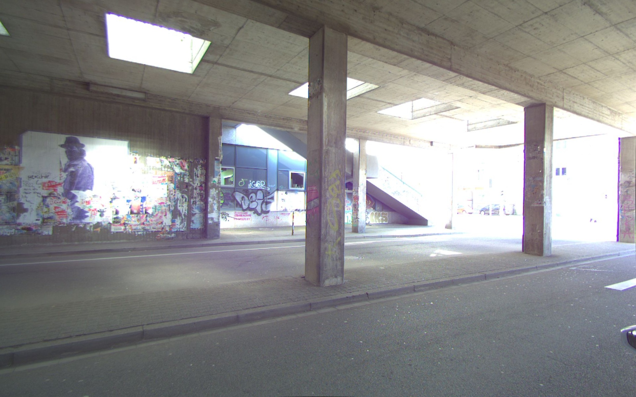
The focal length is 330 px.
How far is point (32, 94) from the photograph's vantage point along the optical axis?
9.73m

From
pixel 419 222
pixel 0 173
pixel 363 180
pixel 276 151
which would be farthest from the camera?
pixel 419 222

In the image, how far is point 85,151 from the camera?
10.4 m

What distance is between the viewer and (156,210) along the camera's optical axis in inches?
453

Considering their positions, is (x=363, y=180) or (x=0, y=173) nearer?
(x=0, y=173)

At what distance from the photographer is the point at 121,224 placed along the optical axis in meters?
11.0

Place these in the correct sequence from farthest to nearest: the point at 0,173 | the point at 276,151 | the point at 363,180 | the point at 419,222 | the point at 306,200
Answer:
the point at 419,222 > the point at 363,180 > the point at 276,151 > the point at 0,173 > the point at 306,200

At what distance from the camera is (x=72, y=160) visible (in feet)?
33.6

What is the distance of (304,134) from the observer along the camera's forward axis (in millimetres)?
5489

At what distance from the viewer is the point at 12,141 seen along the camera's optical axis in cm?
950

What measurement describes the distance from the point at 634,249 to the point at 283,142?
13.9 metres

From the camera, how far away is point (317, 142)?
206 inches

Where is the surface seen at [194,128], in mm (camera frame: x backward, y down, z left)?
(-12144, -2604, 4672)

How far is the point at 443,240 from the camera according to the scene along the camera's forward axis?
12.7 m

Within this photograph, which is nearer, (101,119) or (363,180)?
(101,119)

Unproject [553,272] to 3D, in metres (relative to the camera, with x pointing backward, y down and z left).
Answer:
(-6.93, 1.46, -4.94)

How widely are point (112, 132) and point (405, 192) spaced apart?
1541 centimetres

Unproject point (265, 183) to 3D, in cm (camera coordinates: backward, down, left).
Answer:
(-1732, -87, 294)

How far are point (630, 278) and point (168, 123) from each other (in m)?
13.4

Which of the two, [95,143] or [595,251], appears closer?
[595,251]

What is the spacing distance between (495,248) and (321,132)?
783 centimetres

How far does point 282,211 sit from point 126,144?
28.0 ft

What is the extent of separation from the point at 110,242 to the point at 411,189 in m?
18.4
